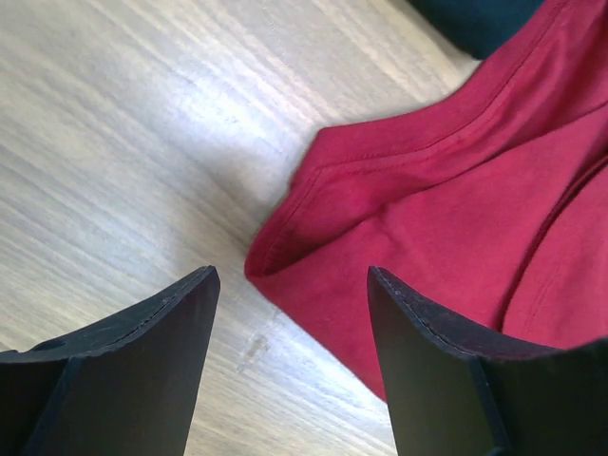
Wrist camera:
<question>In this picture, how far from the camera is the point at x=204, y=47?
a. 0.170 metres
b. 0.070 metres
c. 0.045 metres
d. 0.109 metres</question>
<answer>a. 0.170 metres</answer>
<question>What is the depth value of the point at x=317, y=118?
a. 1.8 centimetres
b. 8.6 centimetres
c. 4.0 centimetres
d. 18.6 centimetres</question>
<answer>d. 18.6 centimetres</answer>
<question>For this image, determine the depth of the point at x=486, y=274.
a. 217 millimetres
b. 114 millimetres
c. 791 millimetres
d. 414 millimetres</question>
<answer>a. 217 millimetres</answer>
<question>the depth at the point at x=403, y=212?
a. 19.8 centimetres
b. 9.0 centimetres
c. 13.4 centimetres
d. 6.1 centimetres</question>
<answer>a. 19.8 centimetres</answer>
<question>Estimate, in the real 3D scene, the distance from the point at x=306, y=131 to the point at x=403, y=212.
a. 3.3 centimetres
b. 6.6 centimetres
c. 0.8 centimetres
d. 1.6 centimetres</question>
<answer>b. 6.6 centimetres</answer>
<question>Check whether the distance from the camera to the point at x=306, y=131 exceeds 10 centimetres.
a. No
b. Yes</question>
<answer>b. Yes</answer>
